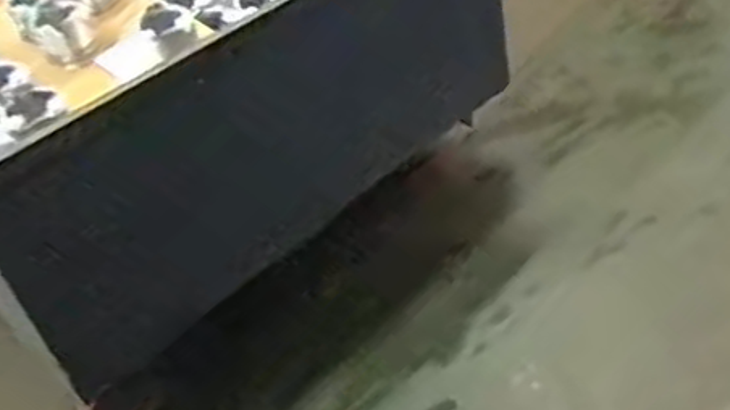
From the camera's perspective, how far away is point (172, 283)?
1778 mm

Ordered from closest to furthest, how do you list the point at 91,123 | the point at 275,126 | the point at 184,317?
the point at 91,123
the point at 275,126
the point at 184,317

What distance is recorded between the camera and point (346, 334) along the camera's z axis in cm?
187.6

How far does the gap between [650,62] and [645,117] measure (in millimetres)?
203

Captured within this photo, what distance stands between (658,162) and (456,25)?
1.780 feet

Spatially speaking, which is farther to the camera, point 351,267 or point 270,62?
point 351,267

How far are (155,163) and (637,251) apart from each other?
0.888m

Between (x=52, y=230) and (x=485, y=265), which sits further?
(x=485, y=265)

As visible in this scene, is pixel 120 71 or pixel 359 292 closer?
pixel 120 71

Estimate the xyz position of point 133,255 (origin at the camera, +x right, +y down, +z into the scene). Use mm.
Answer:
(-388, 83, 1697)

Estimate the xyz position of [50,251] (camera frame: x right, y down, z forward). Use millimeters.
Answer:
(-488, 68, 1591)

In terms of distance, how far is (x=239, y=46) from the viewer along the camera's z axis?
4.958ft

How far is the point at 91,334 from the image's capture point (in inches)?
69.43

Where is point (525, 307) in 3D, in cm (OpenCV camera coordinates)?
(30.9, 19.8, 179.7)

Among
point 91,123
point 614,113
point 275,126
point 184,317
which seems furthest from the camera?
point 614,113

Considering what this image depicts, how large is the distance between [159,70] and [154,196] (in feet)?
0.800

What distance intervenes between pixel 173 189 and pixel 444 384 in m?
0.591

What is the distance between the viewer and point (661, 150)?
198.0cm

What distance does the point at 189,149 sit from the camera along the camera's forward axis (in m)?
1.582

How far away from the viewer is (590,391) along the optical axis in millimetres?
1645

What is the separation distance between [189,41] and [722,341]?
1.051m

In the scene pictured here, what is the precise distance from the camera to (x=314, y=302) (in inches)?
73.95

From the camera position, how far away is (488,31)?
6.165 ft
